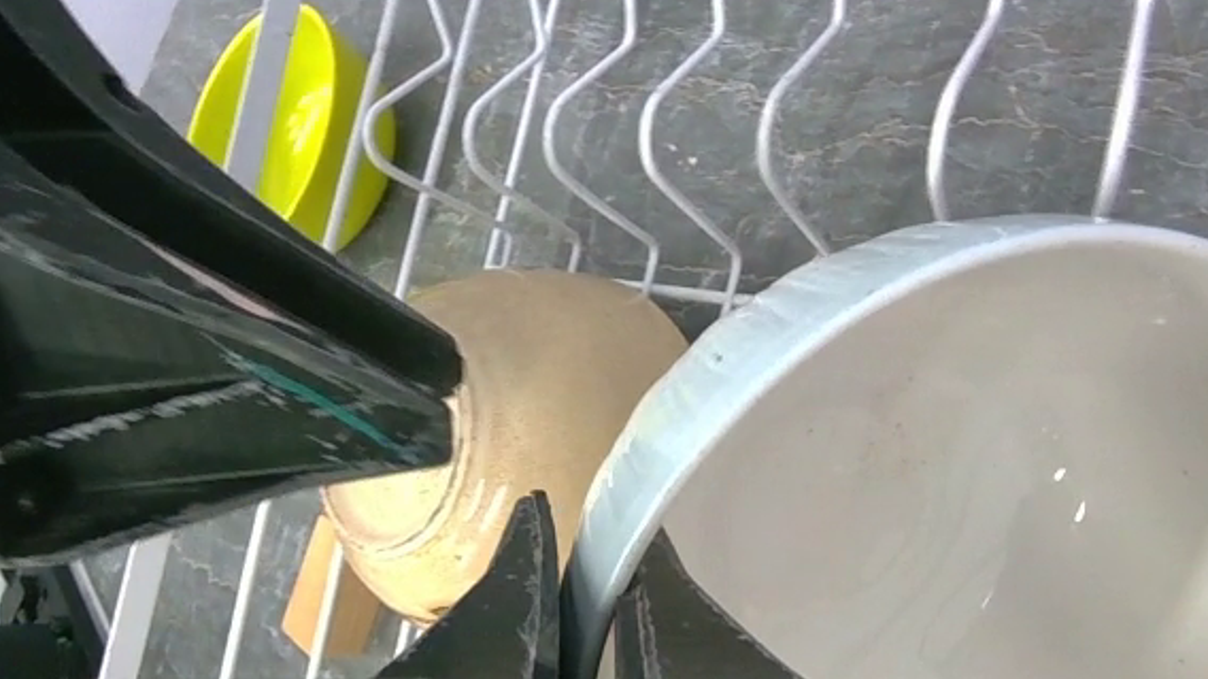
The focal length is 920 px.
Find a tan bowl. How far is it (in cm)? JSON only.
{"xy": [566, 341], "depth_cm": 22.3}
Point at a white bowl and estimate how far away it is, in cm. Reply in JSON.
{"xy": [1004, 465], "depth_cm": 16.3}
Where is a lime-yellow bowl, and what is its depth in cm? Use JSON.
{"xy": [317, 150], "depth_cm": 34.7}
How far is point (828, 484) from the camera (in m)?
0.162
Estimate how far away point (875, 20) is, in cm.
26.9
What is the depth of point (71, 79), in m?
0.152
